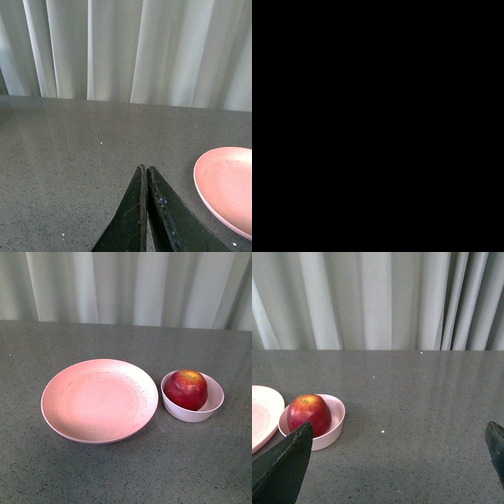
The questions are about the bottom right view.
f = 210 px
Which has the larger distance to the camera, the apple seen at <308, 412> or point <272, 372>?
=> Of the apple seen at <308, 412> and point <272, 372>, the more remote from the camera is point <272, 372>.
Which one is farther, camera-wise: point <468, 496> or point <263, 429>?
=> Of the two, point <468, 496> and point <263, 429>, the farther is point <263, 429>.
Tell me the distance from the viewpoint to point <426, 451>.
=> The range from the camera to point <426, 451> is 362 millimetres.
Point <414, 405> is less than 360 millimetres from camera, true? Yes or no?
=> No.
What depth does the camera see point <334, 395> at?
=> Relative to the camera, point <334, 395> sits at a depth of 505 millimetres.
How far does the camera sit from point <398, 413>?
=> Point <398, 413> lies at roughly 446 millimetres from the camera.
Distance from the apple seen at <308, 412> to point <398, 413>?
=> Measured in 3D, the distance from point <398, 413> to the apple seen at <308, 412> is 185 millimetres.
